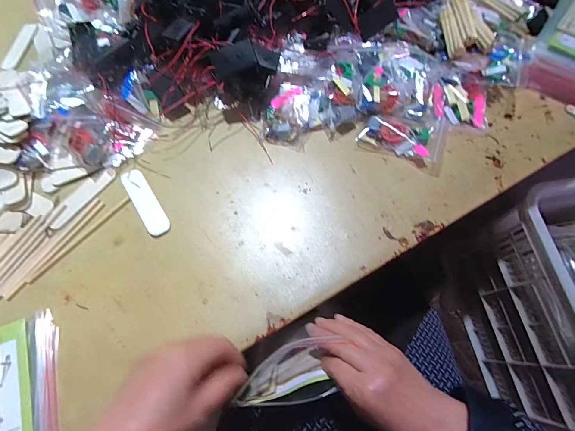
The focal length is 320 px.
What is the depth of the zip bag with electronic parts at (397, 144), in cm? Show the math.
Edge pixels: (356, 136), (443, 152)
Real size ≈ 12.2 cm
Size in pixels = √((443 - 356)² + (152 - 136)²) = 88 px
Depth = focal length × real size / size in pixels = 320 × 12.2 / 88 = 44.4 cm
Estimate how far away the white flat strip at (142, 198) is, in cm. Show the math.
Edge pixels: (129, 171), (163, 234)
Real size ≈ 9.5 cm
Size in pixels = √((163 - 129)² + (234 - 171)²) = 72 px
Depth = focal length × real size / size in pixels = 320 × 9.5 / 72 = 42.2 cm
